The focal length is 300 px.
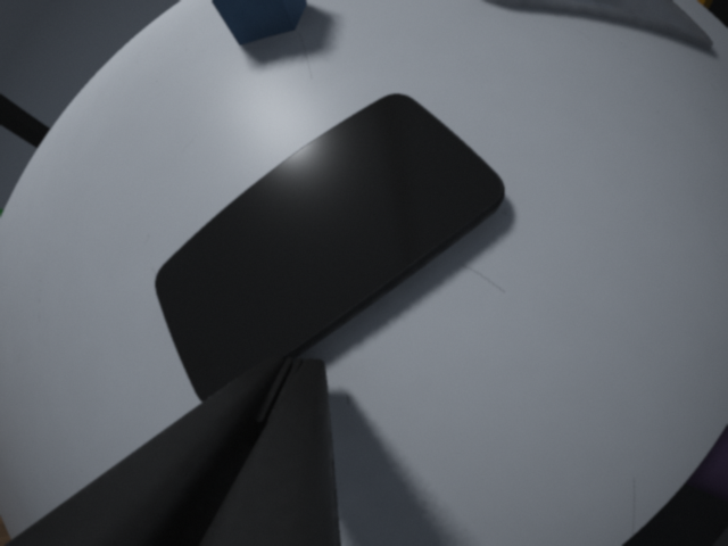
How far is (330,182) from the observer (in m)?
0.107

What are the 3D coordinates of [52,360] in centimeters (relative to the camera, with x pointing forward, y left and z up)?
(13.3, 23.5, -6.6)

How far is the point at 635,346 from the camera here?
79 mm

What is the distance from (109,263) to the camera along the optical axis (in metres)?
0.135

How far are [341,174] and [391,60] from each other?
8.0cm

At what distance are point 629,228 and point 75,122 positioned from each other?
0.512 meters

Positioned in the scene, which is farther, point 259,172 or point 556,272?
point 259,172

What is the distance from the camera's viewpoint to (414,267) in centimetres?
9.5

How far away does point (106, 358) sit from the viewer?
121 mm

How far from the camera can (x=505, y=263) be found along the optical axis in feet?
0.318

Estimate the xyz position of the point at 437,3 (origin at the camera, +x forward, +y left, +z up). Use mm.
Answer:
(138, -48, 177)

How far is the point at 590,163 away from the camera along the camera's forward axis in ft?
0.322

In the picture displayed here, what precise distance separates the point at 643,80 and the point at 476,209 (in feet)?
0.555

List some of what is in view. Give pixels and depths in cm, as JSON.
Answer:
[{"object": "phone", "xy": [322, 239], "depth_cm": 10.2}]

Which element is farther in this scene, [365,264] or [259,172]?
[259,172]

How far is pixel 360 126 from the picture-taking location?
0.111 meters

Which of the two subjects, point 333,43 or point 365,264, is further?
point 333,43

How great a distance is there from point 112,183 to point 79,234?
0.049 meters
